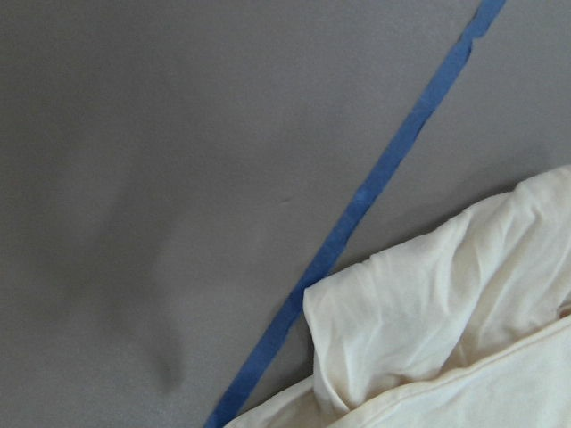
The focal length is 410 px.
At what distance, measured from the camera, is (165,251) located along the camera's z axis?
0.481ft

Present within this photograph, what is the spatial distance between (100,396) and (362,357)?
3.95 inches

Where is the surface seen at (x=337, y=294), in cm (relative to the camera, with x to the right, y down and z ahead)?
(2.0, 3.0, 16.1)

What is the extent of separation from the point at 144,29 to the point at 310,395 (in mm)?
148

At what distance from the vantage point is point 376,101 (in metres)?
0.165

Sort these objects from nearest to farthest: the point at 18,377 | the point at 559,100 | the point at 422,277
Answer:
1. the point at 18,377
2. the point at 422,277
3. the point at 559,100

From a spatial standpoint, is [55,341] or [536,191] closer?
[55,341]

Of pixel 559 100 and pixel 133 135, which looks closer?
pixel 133 135

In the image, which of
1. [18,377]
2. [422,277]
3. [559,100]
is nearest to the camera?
[18,377]

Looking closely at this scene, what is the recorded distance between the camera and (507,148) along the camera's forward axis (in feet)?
0.618

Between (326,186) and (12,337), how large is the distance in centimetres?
12.1

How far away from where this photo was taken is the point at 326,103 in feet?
0.522

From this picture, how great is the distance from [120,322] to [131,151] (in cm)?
6.0

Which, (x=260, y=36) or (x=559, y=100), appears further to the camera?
(x=559, y=100)

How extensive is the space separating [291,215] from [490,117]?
0.101 meters

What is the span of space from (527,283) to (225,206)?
0.144 m

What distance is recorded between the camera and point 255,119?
0.496 ft

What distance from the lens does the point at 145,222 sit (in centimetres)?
14.4

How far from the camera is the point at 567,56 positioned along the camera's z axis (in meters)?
0.192

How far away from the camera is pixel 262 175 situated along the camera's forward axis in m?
0.155

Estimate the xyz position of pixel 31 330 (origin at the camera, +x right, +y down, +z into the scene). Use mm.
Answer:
(-84, 38, 137)

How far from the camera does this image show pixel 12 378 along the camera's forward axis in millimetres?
137

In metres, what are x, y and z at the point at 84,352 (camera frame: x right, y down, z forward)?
(-0.070, 0.047, 0.144)
